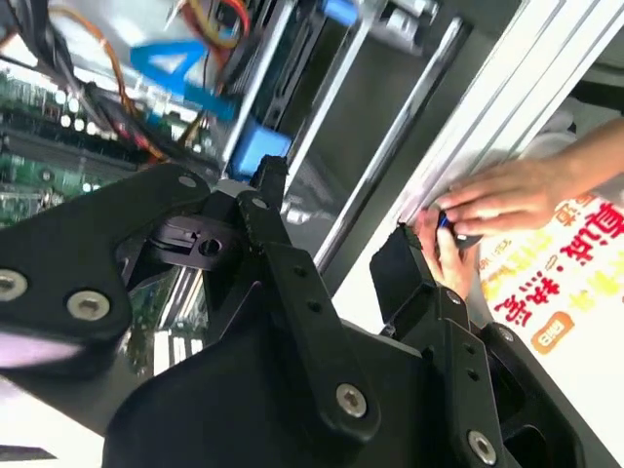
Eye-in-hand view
<question>How much distance separates the camera from pixel (145, 157), in inches? Round it. Answer in JSON.</question>
<answer>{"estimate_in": 12}</answer>
<question>quick check: pixel (304, 147) or pixel (515, 392) closer to cam? Answer in JSON.</question>
<answer>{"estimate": "pixel (515, 392)"}</answer>
<question>How far is pixel (350, 104) from me, looking through this camera, in inches? Round it. Answer in JSON.</question>
<answer>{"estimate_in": 12}</answer>
<question>Depth-wise, which is further back, pixel (337, 336) or pixel (384, 136)? Answer in JSON.</question>
<answer>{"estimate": "pixel (384, 136)"}</answer>
<question>What depth does the camera see pixel (259, 111) at, in inches? Round it. Answer in JSON.</question>
<answer>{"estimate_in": 8}</answer>
<question>Using depth, how far is pixel (145, 157) from pixel (384, 136), in inches? Round it. Answer in JSON.</question>
<answer>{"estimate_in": 7}</answer>
